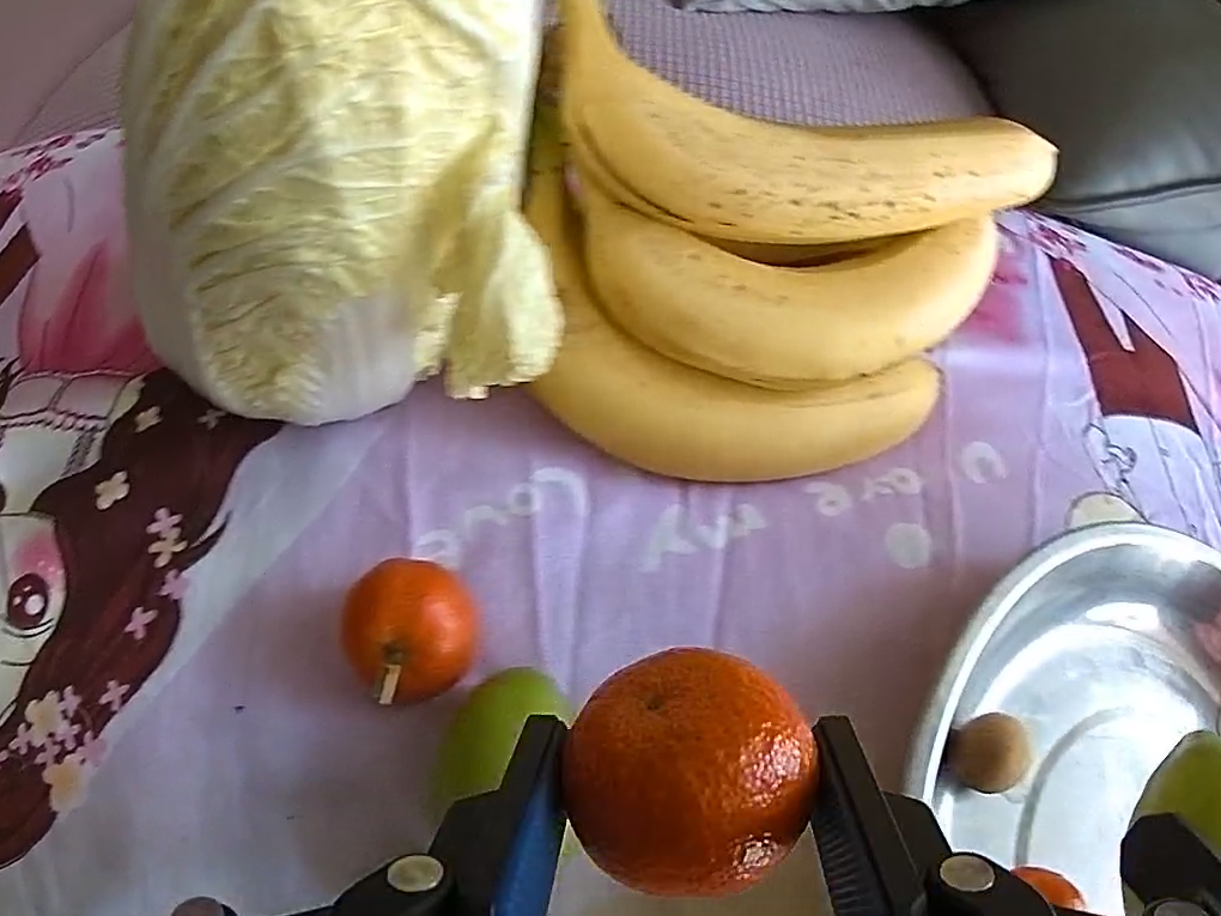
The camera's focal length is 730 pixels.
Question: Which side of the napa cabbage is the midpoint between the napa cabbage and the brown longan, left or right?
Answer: right

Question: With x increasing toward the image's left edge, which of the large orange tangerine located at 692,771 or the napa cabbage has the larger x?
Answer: the napa cabbage

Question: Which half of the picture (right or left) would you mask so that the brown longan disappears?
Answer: right

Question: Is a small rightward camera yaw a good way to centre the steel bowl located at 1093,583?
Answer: yes

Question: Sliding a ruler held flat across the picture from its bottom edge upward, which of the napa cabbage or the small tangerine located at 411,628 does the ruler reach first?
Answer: the small tangerine

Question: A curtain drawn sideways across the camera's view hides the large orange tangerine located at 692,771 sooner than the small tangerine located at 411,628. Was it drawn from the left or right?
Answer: right

